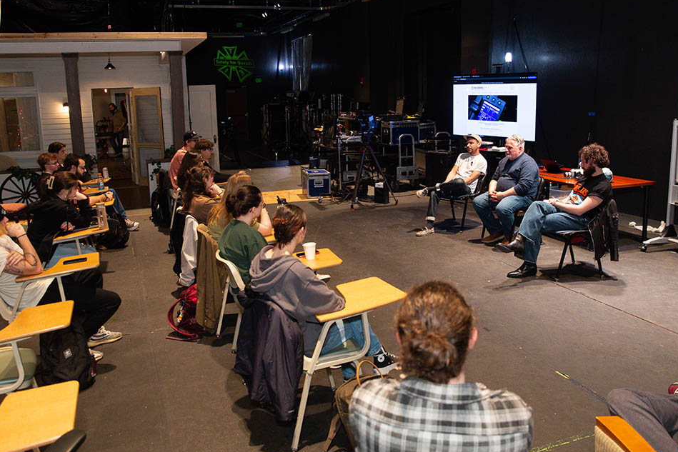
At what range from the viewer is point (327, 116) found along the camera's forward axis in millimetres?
13597

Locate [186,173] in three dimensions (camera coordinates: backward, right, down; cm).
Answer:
(-543, -149, -51)

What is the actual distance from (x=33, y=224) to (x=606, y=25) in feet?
23.0

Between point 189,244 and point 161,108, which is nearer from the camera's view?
point 189,244

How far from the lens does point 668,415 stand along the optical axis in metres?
2.27

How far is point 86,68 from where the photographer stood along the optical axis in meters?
10.5

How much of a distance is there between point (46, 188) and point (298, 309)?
295 centimetres

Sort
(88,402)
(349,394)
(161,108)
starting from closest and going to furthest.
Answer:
1. (349,394)
2. (88,402)
3. (161,108)

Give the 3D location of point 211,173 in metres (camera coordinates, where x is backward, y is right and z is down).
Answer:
(-5.17, -1.18, -0.49)

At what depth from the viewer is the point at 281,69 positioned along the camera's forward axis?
20928mm

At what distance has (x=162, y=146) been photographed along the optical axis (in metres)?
10.8

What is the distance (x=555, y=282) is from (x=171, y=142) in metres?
8.16

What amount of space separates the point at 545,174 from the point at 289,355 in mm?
5145

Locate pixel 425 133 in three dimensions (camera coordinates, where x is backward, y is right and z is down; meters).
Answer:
(-10.24, 1.57, -1.68)

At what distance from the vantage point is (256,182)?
1157 cm

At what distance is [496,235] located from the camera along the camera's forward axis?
6669 millimetres

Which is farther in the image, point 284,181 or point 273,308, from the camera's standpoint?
point 284,181

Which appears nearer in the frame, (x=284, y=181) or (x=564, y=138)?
(x=564, y=138)

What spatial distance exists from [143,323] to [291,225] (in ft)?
7.43

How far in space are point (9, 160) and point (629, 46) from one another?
10.3m

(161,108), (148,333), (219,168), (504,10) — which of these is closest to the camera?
(148,333)

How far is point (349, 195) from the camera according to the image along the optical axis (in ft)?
31.2

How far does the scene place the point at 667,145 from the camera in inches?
263
